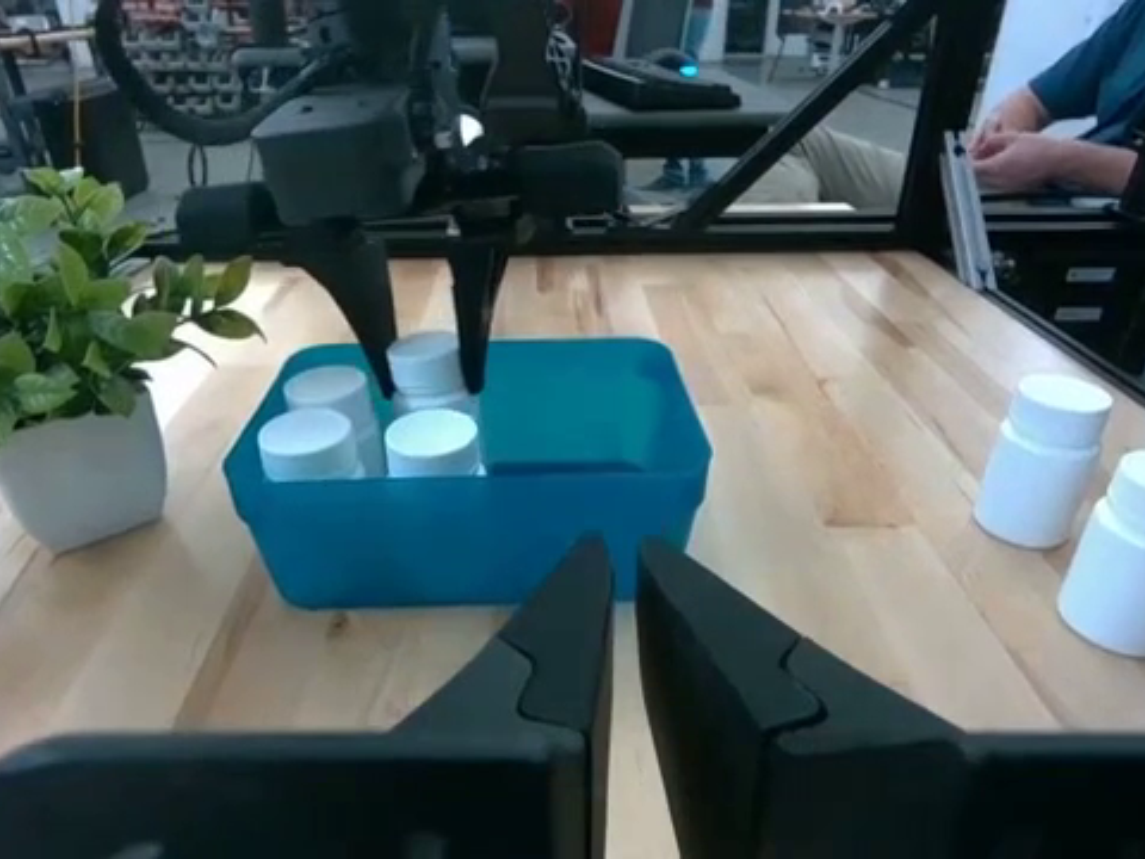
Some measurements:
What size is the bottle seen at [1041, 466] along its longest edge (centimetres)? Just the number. 7.8
